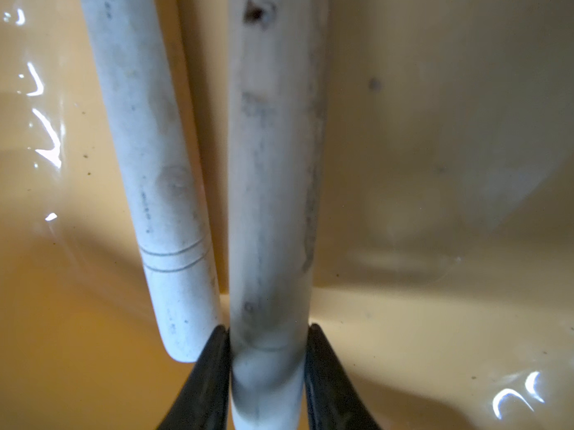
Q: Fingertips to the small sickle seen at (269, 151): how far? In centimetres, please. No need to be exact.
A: The distance from the fingertips to the small sickle seen at (269, 151) is 7 centimetres.
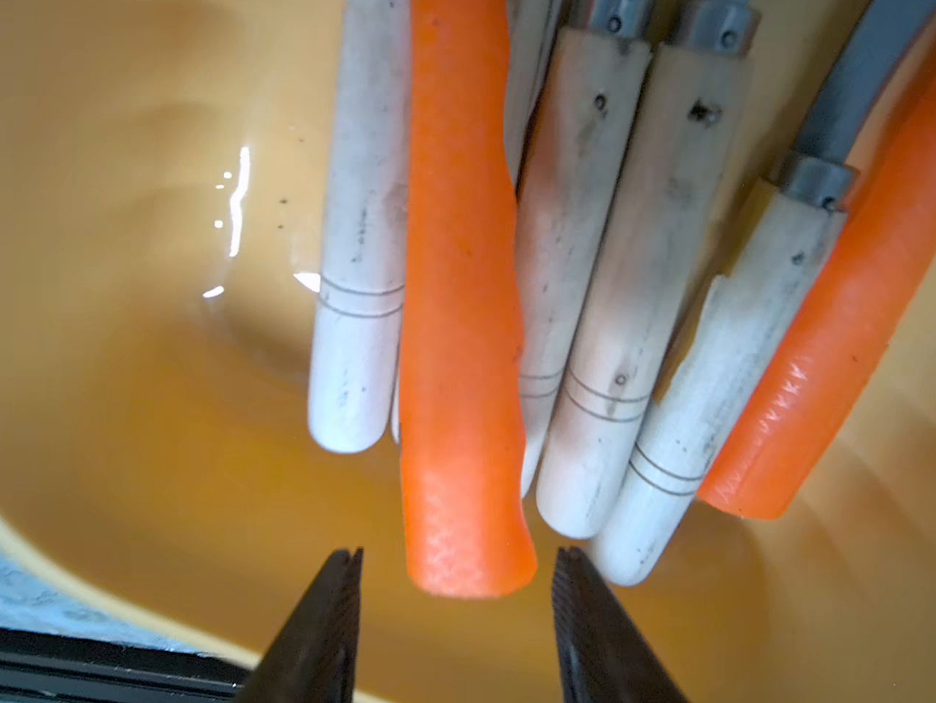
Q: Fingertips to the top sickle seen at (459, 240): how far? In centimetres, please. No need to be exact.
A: The distance from the fingertips to the top sickle seen at (459, 240) is 6 centimetres.
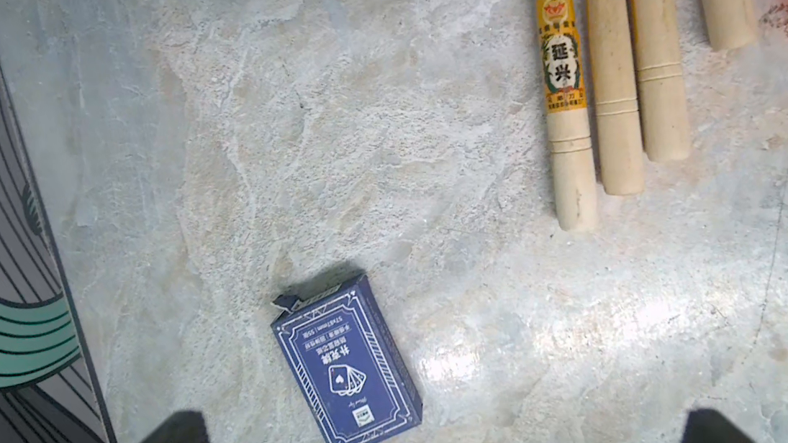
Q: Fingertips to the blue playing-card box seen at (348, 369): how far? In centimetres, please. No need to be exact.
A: The distance from the fingertips to the blue playing-card box seen at (348, 369) is 22 centimetres.
